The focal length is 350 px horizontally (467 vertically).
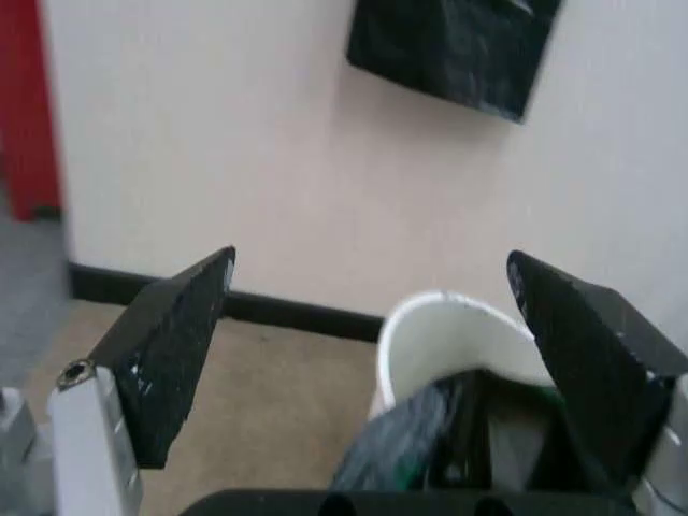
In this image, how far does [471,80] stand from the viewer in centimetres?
49.2

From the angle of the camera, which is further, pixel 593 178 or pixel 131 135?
pixel 593 178

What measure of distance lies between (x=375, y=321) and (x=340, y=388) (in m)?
0.136

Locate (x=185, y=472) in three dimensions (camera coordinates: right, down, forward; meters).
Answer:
(-0.219, 0.221, 0.479)

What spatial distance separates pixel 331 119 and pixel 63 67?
359 millimetres

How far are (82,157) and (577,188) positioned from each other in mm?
814

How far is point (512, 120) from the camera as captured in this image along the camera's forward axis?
21.38 inches

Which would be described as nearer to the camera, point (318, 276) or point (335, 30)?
point (335, 30)

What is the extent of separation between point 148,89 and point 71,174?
6.31 inches

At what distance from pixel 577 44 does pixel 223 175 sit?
55.7cm

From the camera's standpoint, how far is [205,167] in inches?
20.87

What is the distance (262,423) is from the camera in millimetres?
566

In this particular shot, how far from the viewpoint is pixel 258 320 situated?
0.691m

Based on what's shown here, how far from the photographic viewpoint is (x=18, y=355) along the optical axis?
1.633 feet

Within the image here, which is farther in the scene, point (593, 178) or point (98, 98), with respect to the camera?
point (593, 178)

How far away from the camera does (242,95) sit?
49.6cm

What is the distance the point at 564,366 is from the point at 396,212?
20.88 inches

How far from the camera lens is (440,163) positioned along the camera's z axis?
1.930 ft

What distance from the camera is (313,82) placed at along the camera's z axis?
19.79 inches

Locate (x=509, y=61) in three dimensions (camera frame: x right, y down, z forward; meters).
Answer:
(0.234, -0.209, 0.491)

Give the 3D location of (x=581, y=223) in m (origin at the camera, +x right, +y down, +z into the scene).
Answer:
(0.454, -0.052, 0.664)
